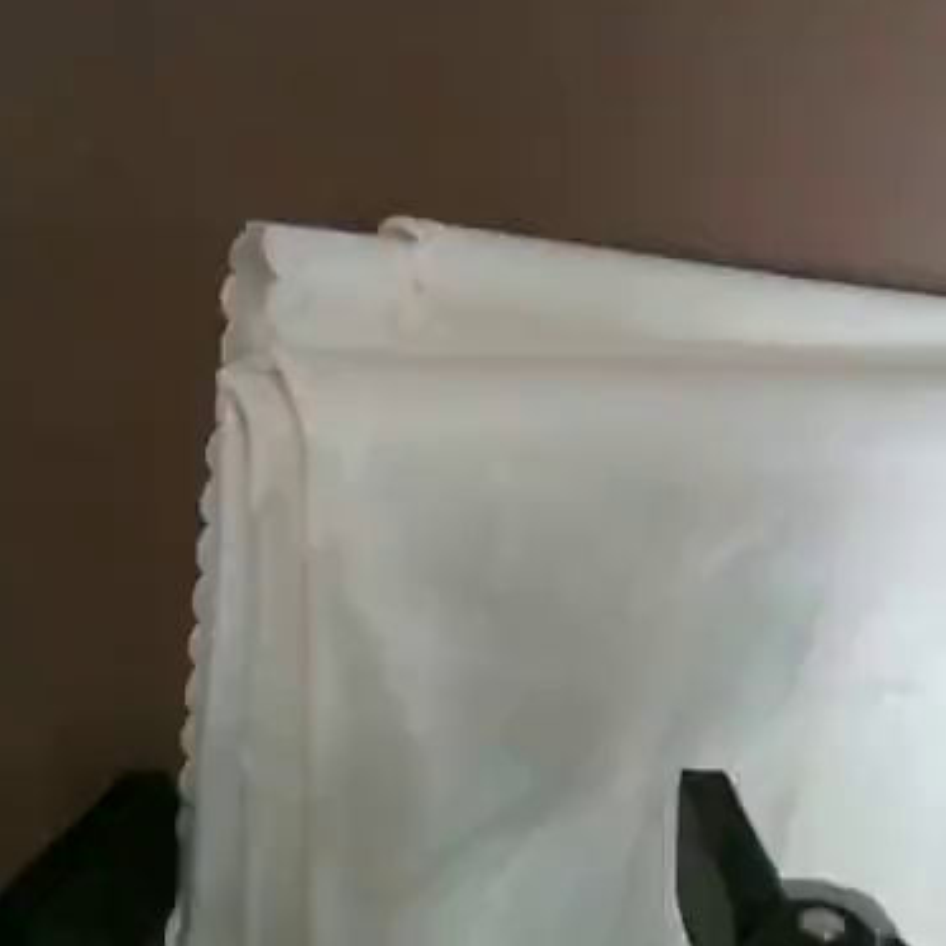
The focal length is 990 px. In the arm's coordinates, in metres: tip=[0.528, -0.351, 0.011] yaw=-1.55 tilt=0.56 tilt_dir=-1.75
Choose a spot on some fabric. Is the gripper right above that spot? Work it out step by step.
Fabric: at (576, 523)
Where the gripper would land: (431, 794)
Gap right in the image: about 0.026 m
Gap up in the image: about 0.041 m
Image right, in the arm's axes = (cos(yaw), sin(yaw)) = (cos(-1.55), sin(-1.55)) = (0.021, -1.000)
Image up, in the arm's axes = (-sin(yaw), cos(yaw)) = (1.000, 0.021)
Move = gap right * image right + gap up * image up = 0.026 * (0.021, -1.000) + 0.041 * (1.000, 0.021) = (0.042, -0.025) m
New position = tip + move = (0.528, -0.351) + (0.042, -0.025) = (0.570, -0.376) m
Distance to move = sqrt(0.042^2 + (-0.025)^2) = 0.049 m
Lined up (within 0.02 m)? 0.049 >= 0.02, so no
